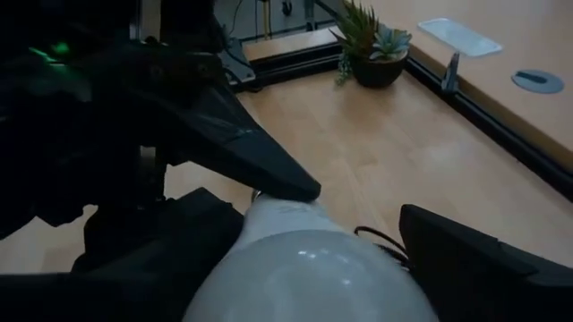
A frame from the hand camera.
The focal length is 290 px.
Input: Point 198,61 — depth? No need to be exact. Tell me briefly.
Output: Maybe 111 mm.
Input: Roughly how far is point 426,203 from point 198,61 in the actual scene? No need to be exact. Tell me briefly.
Output: ~317 mm
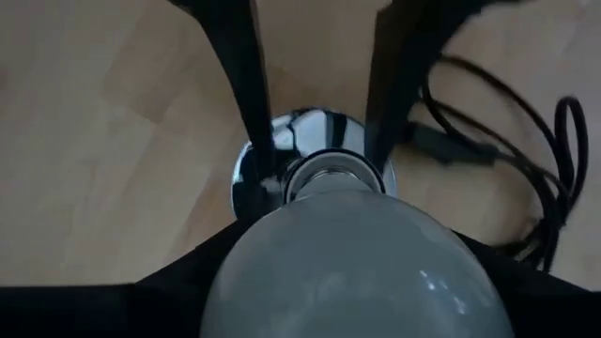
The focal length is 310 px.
Input: Point 566,157 — depth? No need to be exact. Tell me briefly.
Output: Maybe 200 mm.
Input: Roughly how far is point 312,222 from point 323,167 in the actual scene? No need to be exact. Tell me briefly.
Output: ~55 mm
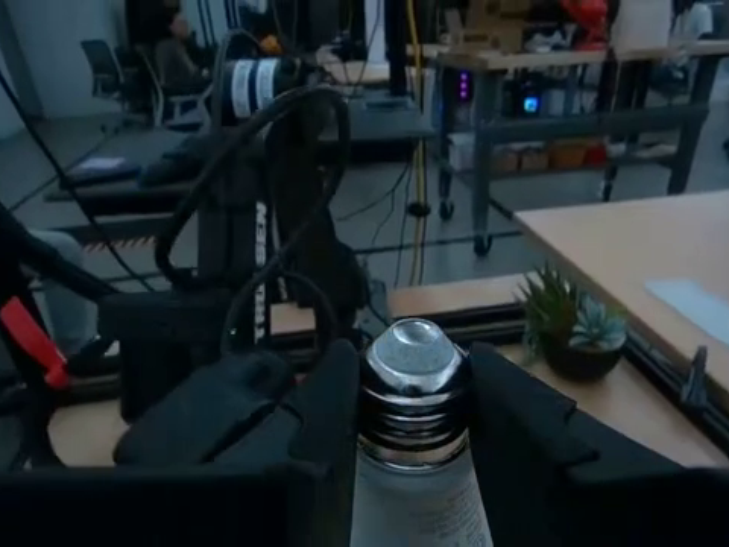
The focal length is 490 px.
Input: Point 655,415 — depth? No need to be exact. Tell me briefly.
Output: Maybe 529 mm.
Input: Roughly how far is point 441,225 from point 545,412 in the actual scene? No need to be exact. Tell me briefly.
Output: ~2797 mm
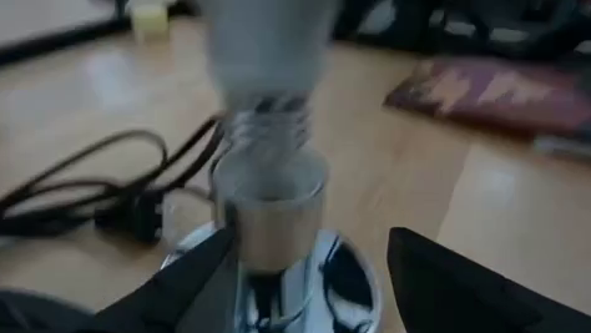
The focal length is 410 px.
Input: Point 530,67 — depth? No need to be exact. Tell me briefly.
Output: Maybe 429 mm.
Input: Roughly how far is point 556,309 from point 528,70 in the actual scene? No need to be exact. Tell me briefly.
Output: ~425 mm
